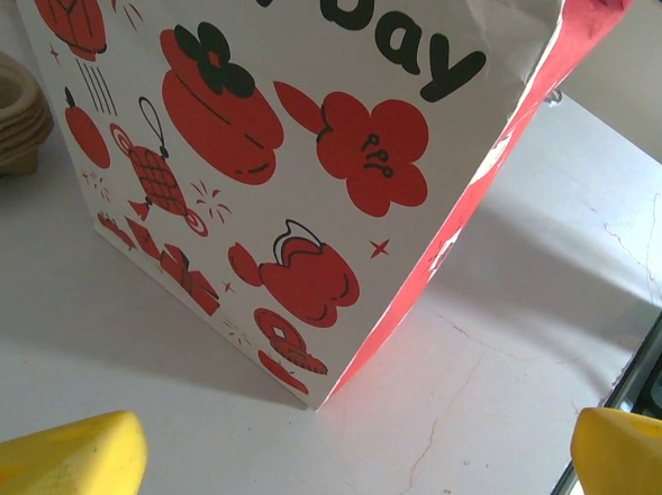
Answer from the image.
The horizontal offset in the image from the tool tip to the bag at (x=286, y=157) is 1.0 inches left.
Looking down the gripper's axis, the fingertips are behind the bag by 3.4 inches.
On the wrist cam picture, the bag is away from where the fingers aim, vertically, by 1.6 inches up.
